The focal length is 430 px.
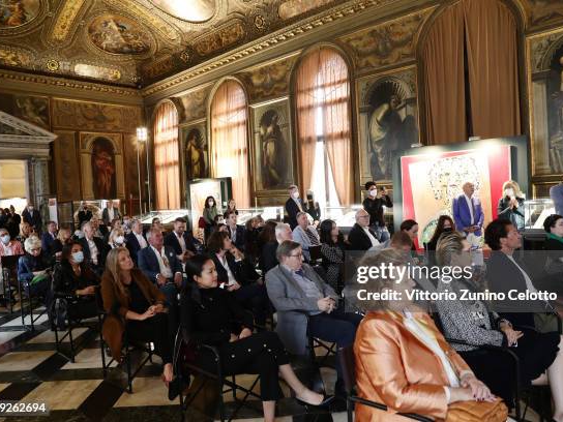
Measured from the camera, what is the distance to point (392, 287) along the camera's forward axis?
2158 mm

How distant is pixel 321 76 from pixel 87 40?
9.77m

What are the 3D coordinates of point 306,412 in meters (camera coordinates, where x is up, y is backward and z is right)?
(-1.53, -3.24, 0.19)

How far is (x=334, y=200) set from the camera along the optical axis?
478 inches

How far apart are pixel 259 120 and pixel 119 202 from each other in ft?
23.0

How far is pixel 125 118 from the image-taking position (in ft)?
59.2

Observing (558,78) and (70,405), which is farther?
(558,78)

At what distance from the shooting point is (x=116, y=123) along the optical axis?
700 inches

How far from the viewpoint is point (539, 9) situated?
8.26m

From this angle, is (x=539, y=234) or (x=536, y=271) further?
(x=539, y=234)

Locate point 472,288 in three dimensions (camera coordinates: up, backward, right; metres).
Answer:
(-0.51, -2.78, 1.25)

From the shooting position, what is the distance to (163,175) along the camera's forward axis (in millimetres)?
18091

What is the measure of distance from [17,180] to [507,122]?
76.7ft

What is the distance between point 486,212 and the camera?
809 centimetres

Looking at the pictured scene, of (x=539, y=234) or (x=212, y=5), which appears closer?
(x=539, y=234)

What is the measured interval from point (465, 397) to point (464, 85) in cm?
891

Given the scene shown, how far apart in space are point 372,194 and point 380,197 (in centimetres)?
28

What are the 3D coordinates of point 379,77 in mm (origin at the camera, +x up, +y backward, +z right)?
(3367, -10691, 2458)

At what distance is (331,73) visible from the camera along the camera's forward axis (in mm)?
11770

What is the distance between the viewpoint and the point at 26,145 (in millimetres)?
15275

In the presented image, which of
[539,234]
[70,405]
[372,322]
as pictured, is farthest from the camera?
[539,234]

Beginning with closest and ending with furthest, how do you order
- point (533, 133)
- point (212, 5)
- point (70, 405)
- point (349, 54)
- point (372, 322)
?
point (372, 322), point (70, 405), point (533, 133), point (349, 54), point (212, 5)

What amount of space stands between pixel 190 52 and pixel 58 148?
20.3 ft
